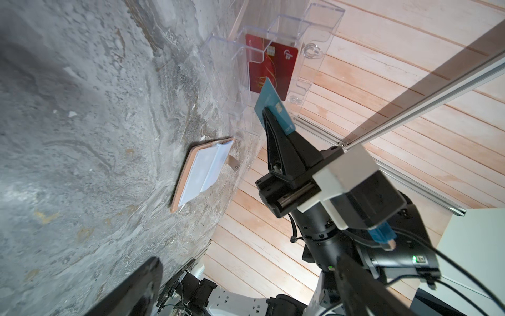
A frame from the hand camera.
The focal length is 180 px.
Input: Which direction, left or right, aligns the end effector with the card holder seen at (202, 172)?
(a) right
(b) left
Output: b
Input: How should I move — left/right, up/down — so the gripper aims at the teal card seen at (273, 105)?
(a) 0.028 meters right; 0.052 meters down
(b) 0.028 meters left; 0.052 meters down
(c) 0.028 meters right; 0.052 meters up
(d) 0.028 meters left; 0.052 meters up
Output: c
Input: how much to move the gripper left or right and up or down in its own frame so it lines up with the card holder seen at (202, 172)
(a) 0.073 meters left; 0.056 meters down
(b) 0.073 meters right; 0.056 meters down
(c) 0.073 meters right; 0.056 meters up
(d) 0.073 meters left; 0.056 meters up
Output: a
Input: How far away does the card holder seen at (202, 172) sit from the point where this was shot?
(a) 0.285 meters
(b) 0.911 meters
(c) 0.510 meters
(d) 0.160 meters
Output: a
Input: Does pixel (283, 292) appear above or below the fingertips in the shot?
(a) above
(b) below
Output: b
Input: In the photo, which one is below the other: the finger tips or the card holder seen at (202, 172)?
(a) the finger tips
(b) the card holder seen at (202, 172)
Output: a
